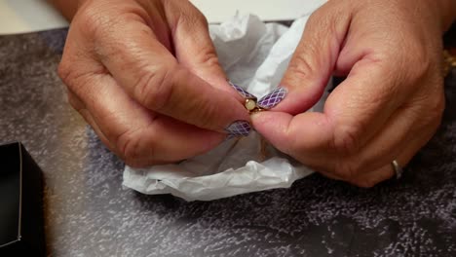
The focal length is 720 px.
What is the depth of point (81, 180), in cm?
52.3
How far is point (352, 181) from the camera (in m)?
0.493
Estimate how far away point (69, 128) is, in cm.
55.7
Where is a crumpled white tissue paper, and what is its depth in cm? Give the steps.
Position in the image: (246, 155)
Edge pixels: (201, 200), (279, 24)
Apparent span = √((279 - 201)² + (200 - 24)²) = 193 px
Real span ≈ 13.5 cm
Depth = focal length × real span / apparent span = 720 × 13.5 / 193 = 50.4 cm
